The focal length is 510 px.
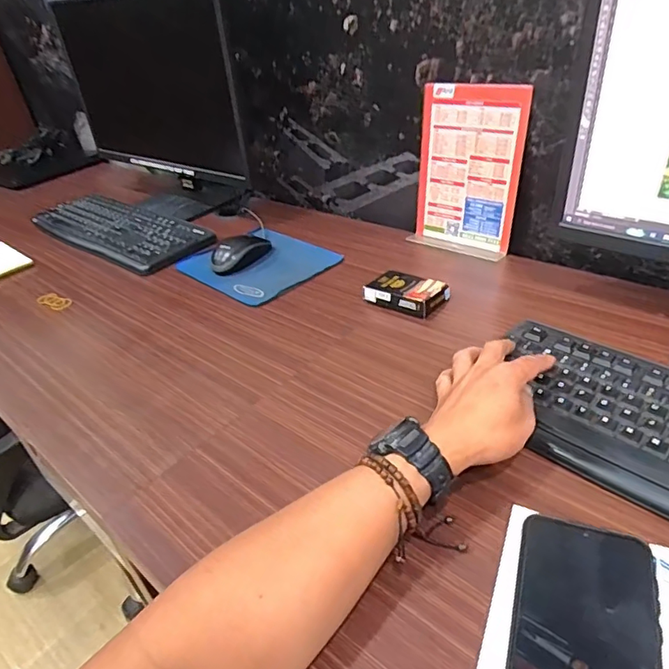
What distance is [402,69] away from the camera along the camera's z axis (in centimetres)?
74.5

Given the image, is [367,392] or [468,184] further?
[468,184]

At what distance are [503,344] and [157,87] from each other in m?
1.087

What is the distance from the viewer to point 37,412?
547mm

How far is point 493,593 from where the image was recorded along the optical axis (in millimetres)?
336

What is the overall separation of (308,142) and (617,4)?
0.566 meters

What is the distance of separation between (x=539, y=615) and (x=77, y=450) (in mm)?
427

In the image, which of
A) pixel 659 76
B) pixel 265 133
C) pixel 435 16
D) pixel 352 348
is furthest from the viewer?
pixel 265 133

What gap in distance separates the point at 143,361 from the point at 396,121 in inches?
20.29

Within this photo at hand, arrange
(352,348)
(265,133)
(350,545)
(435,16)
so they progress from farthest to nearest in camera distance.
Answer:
(265,133), (435,16), (352,348), (350,545)

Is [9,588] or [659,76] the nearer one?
[659,76]

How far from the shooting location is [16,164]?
4.623 ft

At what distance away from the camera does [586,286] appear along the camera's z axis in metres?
0.651

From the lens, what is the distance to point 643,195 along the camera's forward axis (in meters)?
0.513

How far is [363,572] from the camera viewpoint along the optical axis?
0.323 meters

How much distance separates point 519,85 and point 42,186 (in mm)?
1354

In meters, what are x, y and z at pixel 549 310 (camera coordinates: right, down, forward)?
(0.260, -0.028, 0.622)

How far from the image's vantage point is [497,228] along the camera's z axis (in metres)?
0.730

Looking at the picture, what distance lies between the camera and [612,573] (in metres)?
0.324

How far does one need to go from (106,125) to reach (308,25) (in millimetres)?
584

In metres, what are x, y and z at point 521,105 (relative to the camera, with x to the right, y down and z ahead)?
(0.232, -0.284, 0.651)

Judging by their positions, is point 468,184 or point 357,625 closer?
point 357,625

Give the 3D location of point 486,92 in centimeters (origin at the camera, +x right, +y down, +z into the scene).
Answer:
(19.5, -31.1, 67.6)
